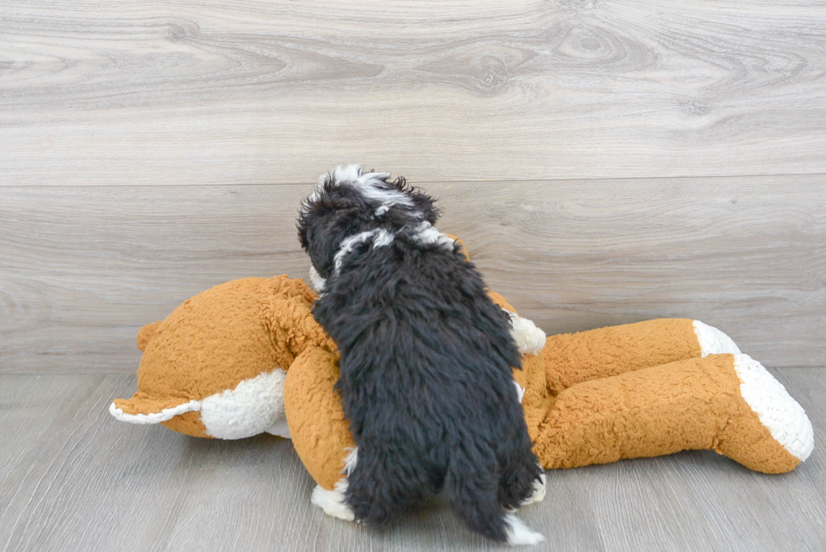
| the black and white puppy at [419, 361] span across | 0.156 meters. |
